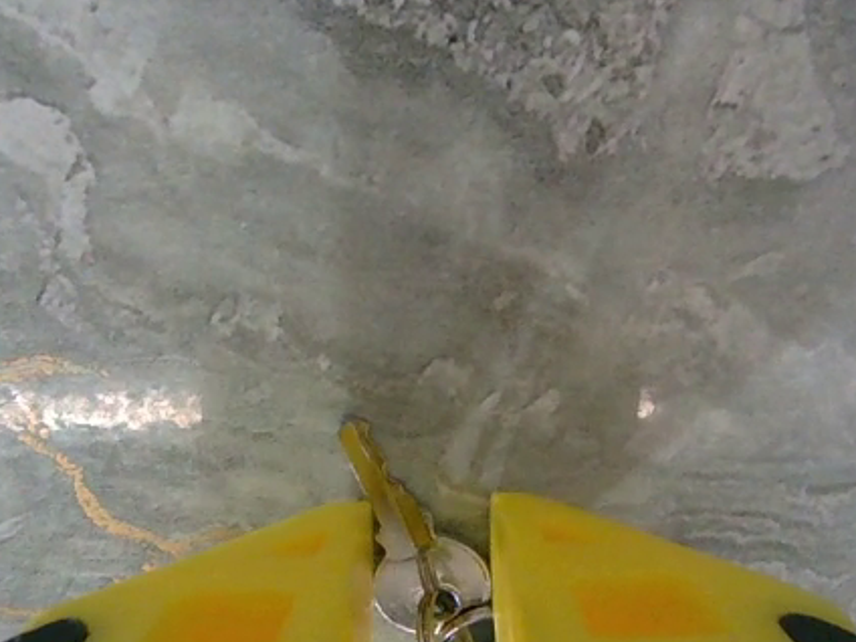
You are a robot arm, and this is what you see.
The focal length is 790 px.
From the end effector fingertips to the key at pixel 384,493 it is 0.9 centimetres.
